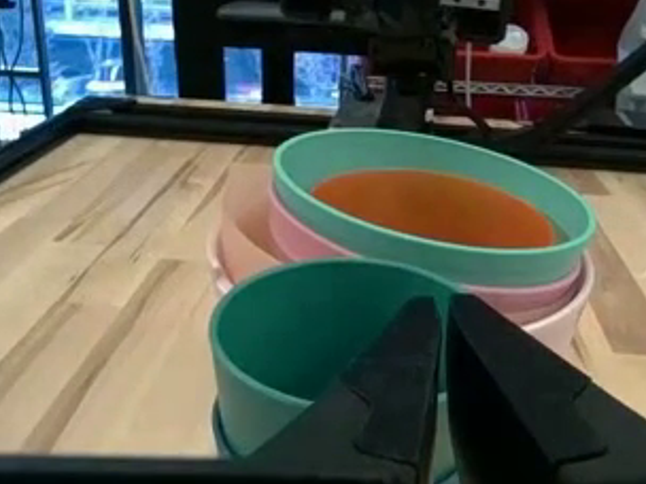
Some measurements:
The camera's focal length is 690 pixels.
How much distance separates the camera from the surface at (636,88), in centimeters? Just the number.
167.7
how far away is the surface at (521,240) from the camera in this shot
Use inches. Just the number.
13.7
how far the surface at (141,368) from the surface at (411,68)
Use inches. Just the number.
17.4
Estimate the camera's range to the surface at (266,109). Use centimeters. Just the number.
85.3
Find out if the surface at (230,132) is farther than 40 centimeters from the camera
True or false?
true
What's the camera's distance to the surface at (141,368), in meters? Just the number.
0.389
